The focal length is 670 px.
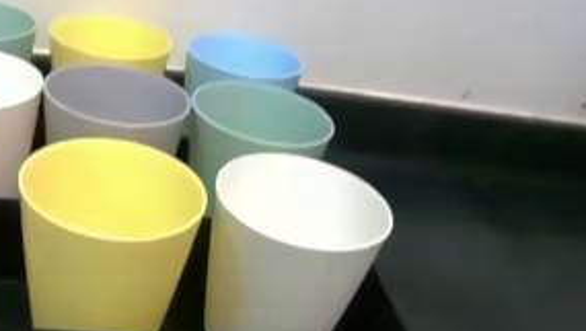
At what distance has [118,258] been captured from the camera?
230mm

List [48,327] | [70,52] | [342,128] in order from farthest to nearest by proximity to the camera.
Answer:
1. [342,128]
2. [70,52]
3. [48,327]

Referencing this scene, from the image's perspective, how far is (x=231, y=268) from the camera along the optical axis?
0.272m

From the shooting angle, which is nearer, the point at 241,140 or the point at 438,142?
the point at 241,140

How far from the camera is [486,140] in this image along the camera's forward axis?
22.79 inches

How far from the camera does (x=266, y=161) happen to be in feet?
1.021

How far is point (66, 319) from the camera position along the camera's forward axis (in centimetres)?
25.0

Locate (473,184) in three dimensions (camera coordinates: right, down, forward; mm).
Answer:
(142, 17, 584)

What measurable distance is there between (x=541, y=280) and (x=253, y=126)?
0.223 meters

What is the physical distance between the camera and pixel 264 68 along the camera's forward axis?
481mm

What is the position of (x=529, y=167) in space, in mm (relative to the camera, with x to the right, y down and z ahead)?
(188, 4, 598)

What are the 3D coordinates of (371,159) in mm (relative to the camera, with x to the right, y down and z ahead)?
(58, -4, 548)

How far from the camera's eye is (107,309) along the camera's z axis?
0.809 feet

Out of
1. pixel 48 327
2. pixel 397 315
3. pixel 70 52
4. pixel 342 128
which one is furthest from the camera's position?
pixel 342 128

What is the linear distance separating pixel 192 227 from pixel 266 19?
0.921 feet

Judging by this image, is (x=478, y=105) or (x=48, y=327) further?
(x=478, y=105)

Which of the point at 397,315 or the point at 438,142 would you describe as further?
the point at 438,142

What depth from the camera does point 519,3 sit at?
543 millimetres

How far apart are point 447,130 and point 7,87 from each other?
35.3 cm

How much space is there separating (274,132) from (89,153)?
0.132 metres

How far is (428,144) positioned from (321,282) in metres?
0.316

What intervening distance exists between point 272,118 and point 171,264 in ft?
0.523

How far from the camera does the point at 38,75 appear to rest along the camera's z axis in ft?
1.097
